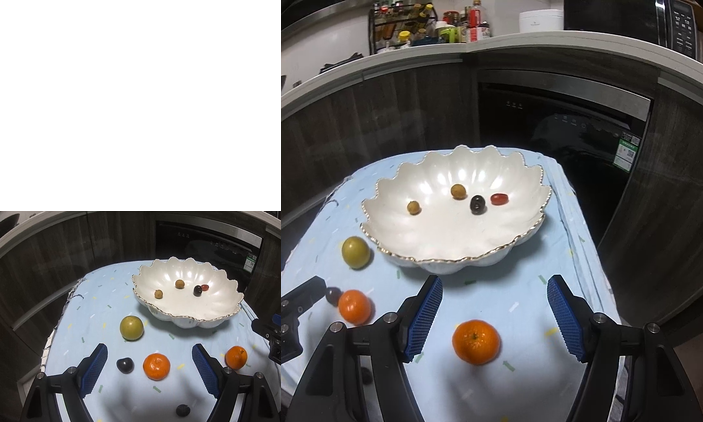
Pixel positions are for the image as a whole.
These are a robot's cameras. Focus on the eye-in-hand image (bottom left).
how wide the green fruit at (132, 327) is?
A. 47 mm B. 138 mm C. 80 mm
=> A
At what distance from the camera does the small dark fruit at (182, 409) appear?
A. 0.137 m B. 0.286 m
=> A
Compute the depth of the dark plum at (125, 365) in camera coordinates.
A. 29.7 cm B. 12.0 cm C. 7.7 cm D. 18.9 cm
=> D
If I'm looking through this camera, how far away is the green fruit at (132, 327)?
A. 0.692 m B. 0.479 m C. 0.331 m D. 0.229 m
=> D
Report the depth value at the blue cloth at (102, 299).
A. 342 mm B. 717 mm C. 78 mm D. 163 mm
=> A
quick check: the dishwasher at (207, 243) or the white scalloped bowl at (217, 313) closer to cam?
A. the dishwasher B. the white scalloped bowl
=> B
